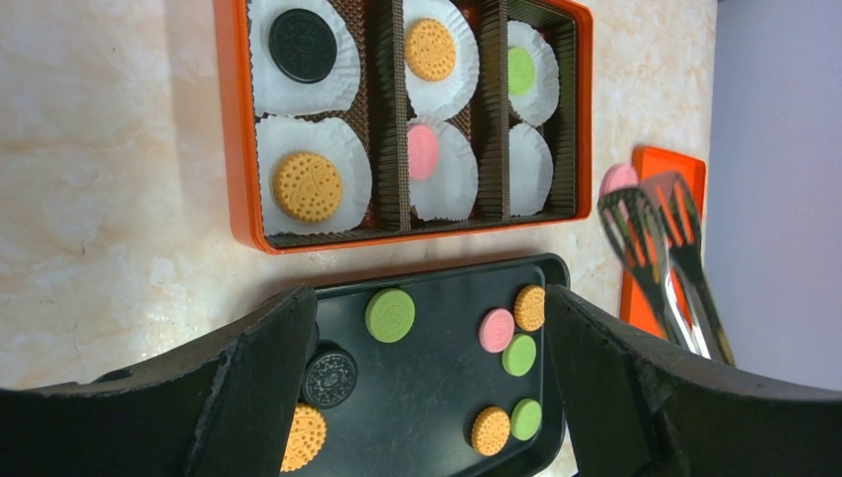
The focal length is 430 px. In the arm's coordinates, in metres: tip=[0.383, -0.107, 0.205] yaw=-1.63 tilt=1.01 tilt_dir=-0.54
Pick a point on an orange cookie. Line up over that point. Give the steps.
Orange cookie: at (308, 181)
Spot straight below the gripper: (268, 259)
Offset right in the picture ≈ 0.021 m
Offset up in the picture ≈ 0.054 m
Picture right, in the arm's axes = (cos(yaw), sin(yaw)) = (cos(-1.63), sin(-1.63)) = (-0.059, -0.998)
Picture up, in the arm's axes = (-sin(yaw), cos(yaw)) = (0.998, -0.059)
Move = offset right * picture right + offset up * picture up = 0.021 * (-0.059, -0.998) + 0.054 * (0.998, -0.059) = (0.053, -0.024) m
Goal = tip + move = (0.383, -0.107) + (0.053, -0.024) = (0.436, -0.131) m
Distance to move = sqrt(0.053^2 + (-0.024)^2) = 0.058 m
Lined up before moving (within 0.02 m)? 0.058 >= 0.02, so no
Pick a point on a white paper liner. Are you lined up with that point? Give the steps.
White paper liner: at (288, 98)
Spot straight below the gripper: (268, 259)
Offset right in the picture ≈ 0.009 m
Offset up in the picture ≈ 0.110 m
Picture right, in the arm's axes = (cos(yaw), sin(yaw)) = (cos(-1.63), sin(-1.63)) = (-0.059, -0.998)
Picture up, in the arm's axes = (-sin(yaw), cos(yaw)) = (0.998, -0.059)
Move = offset right * picture right + offset up * picture up = 0.009 * (-0.059, -0.998) + 0.110 * (0.998, -0.059) = (0.109, -0.015) m
Goal = tip + move = (0.383, -0.107) + (0.109, -0.015) = (0.492, -0.122) m
Distance to move = sqrt(0.109^2 + (-0.015)^2) = 0.110 m
Lined up (within 0.02 m)? 0.110 >= 0.02, so no
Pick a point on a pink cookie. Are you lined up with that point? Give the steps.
Pink cookie: at (498, 323)
Spot straight below the gripper: (268, 259)
Offset right in the picture ≈ 0.225 m
Offset up in the picture ≈ -0.073 m
Picture right, in the arm's axes = (cos(yaw), sin(yaw)) = (cos(-1.63), sin(-1.63)) = (-0.059, -0.998)
Picture up, in the arm's axes = (-sin(yaw), cos(yaw)) = (0.998, -0.059)
Move = offset right * picture right + offset up * picture up = 0.225 * (-0.059, -0.998) + (-0.073) * (0.998, -0.059) = (-0.086, -0.220) m
Goal = tip + move = (0.383, -0.107) + (-0.086, -0.220) = (0.297, -0.327) m
Distance to move = sqrt((-0.086)^2 + (-0.220)^2) = 0.236 m
Lined up (within 0.02 m)? 0.236 >= 0.02, so no
